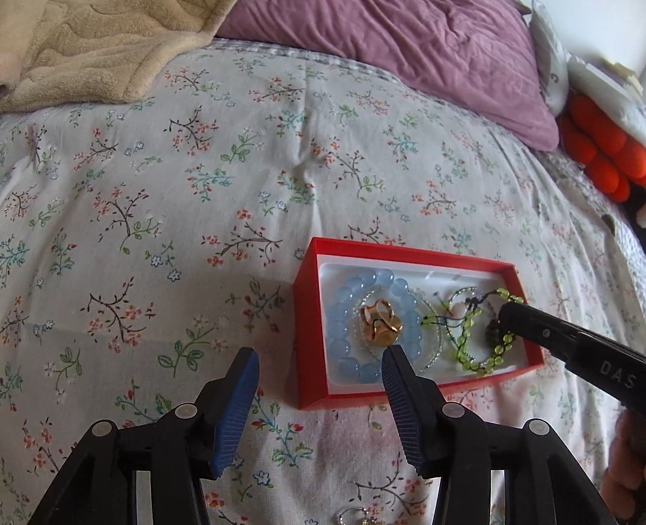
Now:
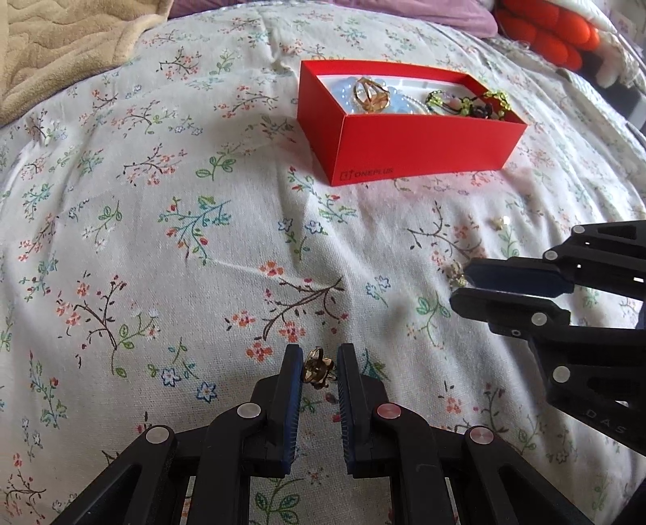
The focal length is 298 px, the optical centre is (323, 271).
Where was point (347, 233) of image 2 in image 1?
[295, 478]
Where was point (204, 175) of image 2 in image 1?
[166, 365]
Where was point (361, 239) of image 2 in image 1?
[306, 487]
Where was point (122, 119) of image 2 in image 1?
[105, 203]
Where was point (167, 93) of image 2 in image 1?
[161, 182]
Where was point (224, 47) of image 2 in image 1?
[247, 123]
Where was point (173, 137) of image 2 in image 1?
[147, 274]
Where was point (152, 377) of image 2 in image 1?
out of view
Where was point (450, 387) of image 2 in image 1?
out of view
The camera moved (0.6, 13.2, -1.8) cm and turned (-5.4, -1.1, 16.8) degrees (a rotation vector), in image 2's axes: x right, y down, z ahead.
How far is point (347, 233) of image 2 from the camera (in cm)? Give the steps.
Match in image 1: (295, 478)
Lens distortion: too large to triangulate
Depth ~ 17.5 cm
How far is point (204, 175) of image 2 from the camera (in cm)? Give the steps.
Match in image 1: (166, 365)
Lens distortion: too large to triangulate
Depth ~ 18.3 cm
